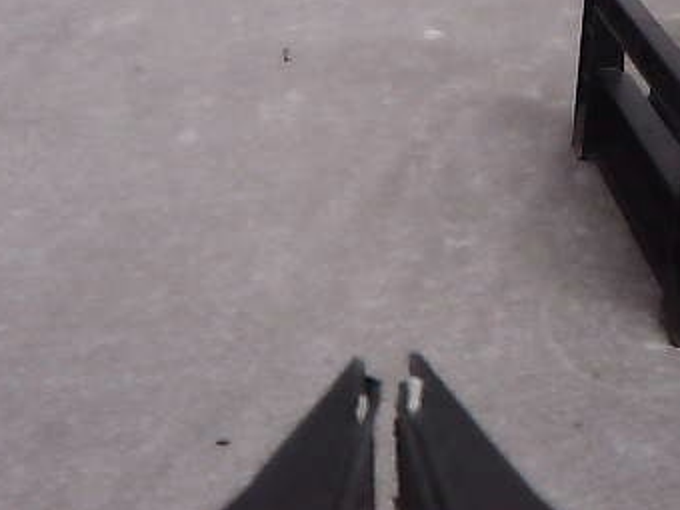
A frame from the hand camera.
Q1. What's the depth to the spot at pixel [21, 273]? No need to be exact. Tell me briefly.
A1. Looks like 339 millimeters.

Q2. What distance is the spot at pixel [63, 349] from the camera at? No need to be exact. Tell me briefly.
A2. Close to 305 millimeters.

Q3. Is the spot at pixel [43, 261] or the spot at pixel [57, 373] the nearer one? Tell me briefly.
A3. The spot at pixel [57, 373] sits closer.

Q4. Let me know the depth of the spot at pixel [139, 247]. No need to be exact. Tell me briefly.
A4. 344 millimeters.

Q5. Compute the norm of the vector from the spot at pixel [43, 261] to the spot at pixel [57, 373]. No need to be exact. Tell me briefly.
A5. Best guess: 62 millimeters.

Q6. The spot at pixel [45, 317] is less than 700 millimeters from camera, true?
A6. yes

Q7. Give me the depth of the spot at pixel [205, 253]. No need to be exact. Tell me briefly.
A7. The camera is 339 millimeters from the spot at pixel [205, 253].

